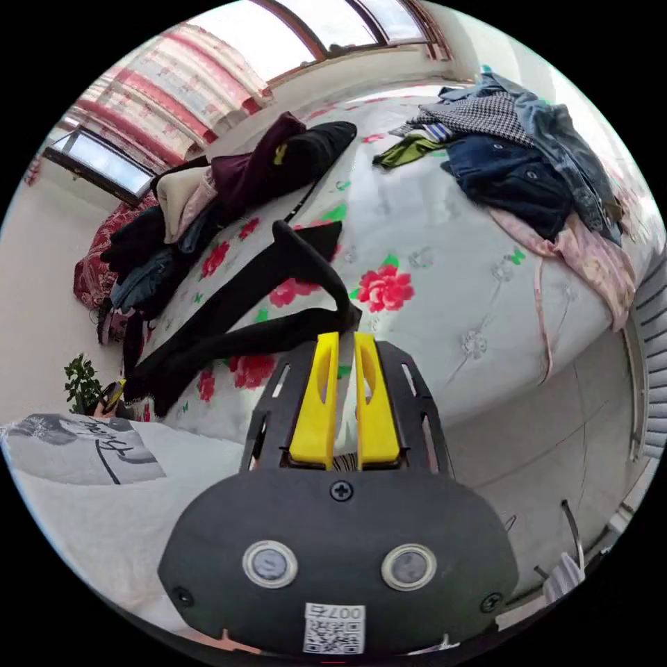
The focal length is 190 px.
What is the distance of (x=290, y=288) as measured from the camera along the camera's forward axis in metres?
0.33

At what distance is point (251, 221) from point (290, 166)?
0.644ft

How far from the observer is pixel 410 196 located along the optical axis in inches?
10.77

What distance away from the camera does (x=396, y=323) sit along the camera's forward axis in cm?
23.2

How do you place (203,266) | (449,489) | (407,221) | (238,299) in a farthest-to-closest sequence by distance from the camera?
(203,266) > (238,299) > (407,221) > (449,489)

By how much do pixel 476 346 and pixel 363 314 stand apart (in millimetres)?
144

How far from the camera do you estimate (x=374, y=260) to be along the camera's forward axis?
0.27 metres

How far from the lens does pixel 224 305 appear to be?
39.4 centimetres

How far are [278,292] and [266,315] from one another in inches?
1.82

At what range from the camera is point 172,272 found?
57.6 cm

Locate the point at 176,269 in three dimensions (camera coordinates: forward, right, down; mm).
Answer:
(580, -615, -273)

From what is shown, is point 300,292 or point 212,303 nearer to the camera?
point 300,292

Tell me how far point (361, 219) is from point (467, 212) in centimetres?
17.8

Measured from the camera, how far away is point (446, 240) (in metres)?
0.23

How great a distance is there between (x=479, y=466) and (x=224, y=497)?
0.24m

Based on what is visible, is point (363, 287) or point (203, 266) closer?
point (363, 287)

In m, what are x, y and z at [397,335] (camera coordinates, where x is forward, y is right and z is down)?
(0.227, 0.075, -0.004)

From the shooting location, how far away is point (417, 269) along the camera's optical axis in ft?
0.78

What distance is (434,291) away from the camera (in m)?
0.22

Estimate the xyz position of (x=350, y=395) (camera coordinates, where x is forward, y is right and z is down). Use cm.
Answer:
(22.9, 1.9, 6.8)

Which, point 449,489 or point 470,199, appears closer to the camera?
point 449,489

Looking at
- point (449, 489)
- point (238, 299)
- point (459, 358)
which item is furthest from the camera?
point (238, 299)

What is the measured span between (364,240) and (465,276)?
16.1 centimetres
